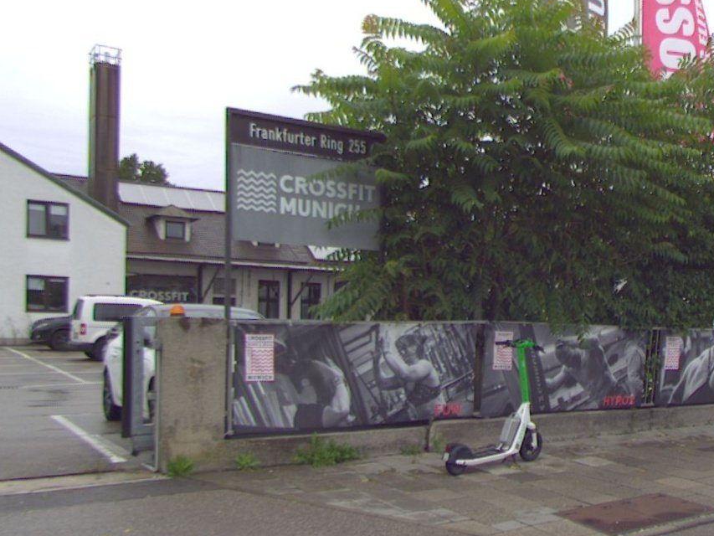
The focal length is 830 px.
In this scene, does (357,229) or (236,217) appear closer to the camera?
(236,217)

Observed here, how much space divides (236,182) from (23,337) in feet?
94.9

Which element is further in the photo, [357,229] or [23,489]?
[357,229]

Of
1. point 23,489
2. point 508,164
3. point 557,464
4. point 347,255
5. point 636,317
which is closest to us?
point 23,489

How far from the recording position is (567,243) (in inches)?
353

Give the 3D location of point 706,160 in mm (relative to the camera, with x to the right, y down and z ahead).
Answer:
(4080, -1247, 9356)

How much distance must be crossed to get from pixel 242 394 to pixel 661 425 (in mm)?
5223

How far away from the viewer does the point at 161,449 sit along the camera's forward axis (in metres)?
7.12

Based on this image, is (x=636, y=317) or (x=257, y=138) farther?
(x=636, y=317)

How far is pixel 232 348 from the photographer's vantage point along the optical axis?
747 centimetres

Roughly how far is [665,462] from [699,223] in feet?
10.7

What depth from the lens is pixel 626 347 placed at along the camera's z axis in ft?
31.1

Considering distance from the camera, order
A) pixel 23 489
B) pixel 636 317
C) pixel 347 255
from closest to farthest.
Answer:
pixel 23 489 → pixel 347 255 → pixel 636 317

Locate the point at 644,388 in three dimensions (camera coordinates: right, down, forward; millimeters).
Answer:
(3675, 1471, 10187)

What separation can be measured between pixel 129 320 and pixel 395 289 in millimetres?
2464

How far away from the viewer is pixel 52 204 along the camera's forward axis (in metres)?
35.0

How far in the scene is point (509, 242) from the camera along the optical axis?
9248 millimetres

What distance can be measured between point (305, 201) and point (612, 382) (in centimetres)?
412

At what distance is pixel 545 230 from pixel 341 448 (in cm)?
350

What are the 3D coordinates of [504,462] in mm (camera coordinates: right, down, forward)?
(1376, 1762, 7645)

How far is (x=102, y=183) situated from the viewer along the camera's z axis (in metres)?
46.3

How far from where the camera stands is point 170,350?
7.14 m

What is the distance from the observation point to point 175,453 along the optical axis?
23.1ft
